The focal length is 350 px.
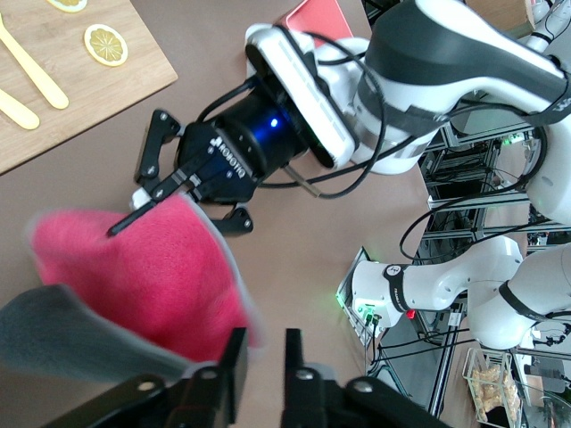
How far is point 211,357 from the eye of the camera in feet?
0.750

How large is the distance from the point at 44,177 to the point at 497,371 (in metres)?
2.020

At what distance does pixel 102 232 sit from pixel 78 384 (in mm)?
311

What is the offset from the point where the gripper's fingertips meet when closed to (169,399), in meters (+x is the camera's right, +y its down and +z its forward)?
(-0.028, -0.004, -0.054)

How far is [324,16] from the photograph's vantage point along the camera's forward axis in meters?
0.858

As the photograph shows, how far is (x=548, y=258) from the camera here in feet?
2.099

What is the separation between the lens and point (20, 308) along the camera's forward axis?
0.237m

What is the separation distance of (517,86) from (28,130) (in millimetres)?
548

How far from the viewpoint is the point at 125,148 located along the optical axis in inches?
21.04

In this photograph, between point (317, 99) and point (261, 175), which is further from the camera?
point (261, 175)

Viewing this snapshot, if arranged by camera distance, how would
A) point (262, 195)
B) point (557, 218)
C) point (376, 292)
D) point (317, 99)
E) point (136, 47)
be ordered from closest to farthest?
point (317, 99), point (557, 218), point (136, 47), point (262, 195), point (376, 292)

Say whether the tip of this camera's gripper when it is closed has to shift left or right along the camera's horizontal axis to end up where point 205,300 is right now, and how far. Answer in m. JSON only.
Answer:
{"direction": "left", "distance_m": 0.048}

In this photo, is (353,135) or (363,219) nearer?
(353,135)

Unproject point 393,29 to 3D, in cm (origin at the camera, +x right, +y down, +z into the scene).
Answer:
(8.4, -14.9, 27.2)

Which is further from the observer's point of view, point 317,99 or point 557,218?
point 557,218

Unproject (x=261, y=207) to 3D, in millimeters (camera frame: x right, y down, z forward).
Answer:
(-57, -23, 745)

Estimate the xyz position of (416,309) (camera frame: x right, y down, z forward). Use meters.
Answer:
(0.337, 0.243, 0.908)

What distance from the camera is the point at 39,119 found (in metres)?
0.450

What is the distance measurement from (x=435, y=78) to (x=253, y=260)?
1.695 feet

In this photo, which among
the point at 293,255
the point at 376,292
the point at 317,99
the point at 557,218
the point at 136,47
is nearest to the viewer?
the point at 317,99

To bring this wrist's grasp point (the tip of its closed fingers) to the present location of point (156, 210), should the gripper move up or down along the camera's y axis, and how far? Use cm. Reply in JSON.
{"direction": "up", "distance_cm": 6.8}

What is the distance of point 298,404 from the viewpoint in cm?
9.7

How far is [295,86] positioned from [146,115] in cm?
37.9

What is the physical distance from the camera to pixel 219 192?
0.302m

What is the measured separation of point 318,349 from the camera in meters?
0.841

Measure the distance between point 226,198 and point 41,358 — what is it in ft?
0.569

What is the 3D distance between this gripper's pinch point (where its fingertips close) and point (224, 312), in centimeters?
8.2
